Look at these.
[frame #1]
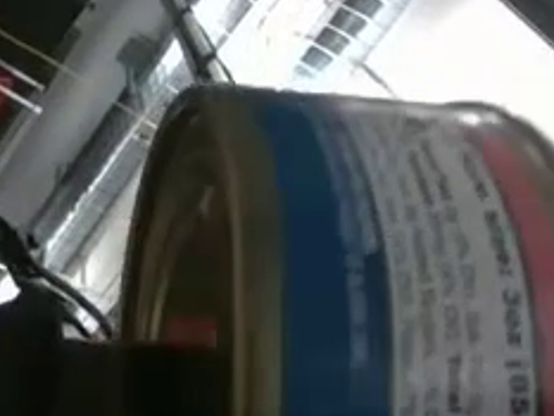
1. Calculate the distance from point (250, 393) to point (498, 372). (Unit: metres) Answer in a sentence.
Between point (250, 393) and point (498, 372), the distance is 0.03 meters.
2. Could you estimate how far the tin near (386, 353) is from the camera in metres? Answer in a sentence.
Looking through the camera, the tin near (386, 353) is about 0.09 meters away.
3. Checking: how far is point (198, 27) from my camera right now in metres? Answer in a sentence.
From the viewpoint of this photo, point (198, 27) is 4.67 meters away.
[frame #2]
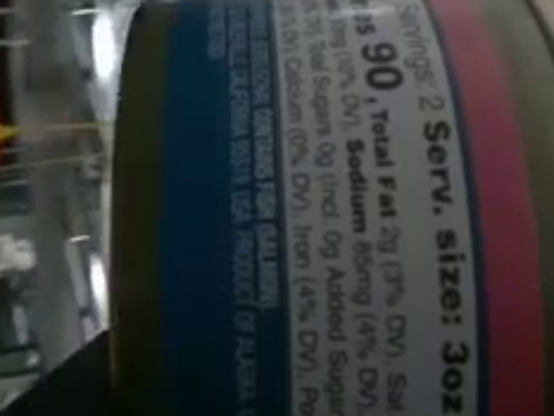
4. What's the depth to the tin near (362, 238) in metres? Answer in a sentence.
The tin near (362, 238) appears at a camera distance of 0.07 meters.
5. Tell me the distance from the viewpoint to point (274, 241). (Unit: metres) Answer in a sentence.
Along the camera's viewing axis, point (274, 241) is 0.07 meters out.
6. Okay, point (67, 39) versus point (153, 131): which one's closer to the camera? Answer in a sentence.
Between point (67, 39) and point (153, 131), the one more in the foreground is point (153, 131).
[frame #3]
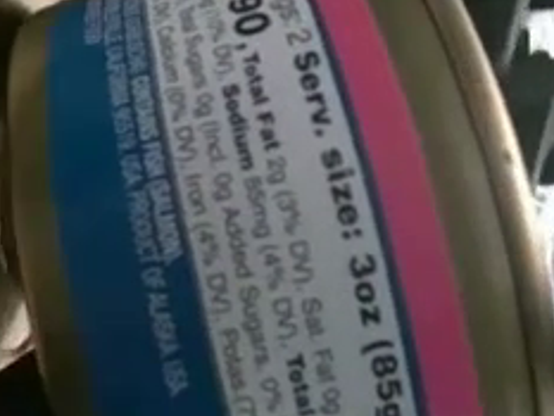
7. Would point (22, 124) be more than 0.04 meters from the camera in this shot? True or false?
True.
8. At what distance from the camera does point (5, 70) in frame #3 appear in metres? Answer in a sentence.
Point (5, 70) in frame #3 lies at roughly 0.08 meters from the camera.
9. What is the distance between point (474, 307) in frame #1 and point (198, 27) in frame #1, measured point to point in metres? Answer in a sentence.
The distance from point (474, 307) in frame #1 to point (198, 27) in frame #1 is 4.74 meters.
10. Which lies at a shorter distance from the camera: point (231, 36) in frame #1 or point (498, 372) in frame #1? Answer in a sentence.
Between point (231, 36) in frame #1 and point (498, 372) in frame #1, the one more in the foreground is point (498, 372) in frame #1.
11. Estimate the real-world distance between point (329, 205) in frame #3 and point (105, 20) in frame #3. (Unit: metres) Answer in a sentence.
distance from point (329, 205) in frame #3 to point (105, 20) in frame #3 is roughly 0.03 meters
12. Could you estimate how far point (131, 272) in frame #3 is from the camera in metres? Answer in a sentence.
By my estimate, point (131, 272) in frame #3 is 0.07 meters from the camera.
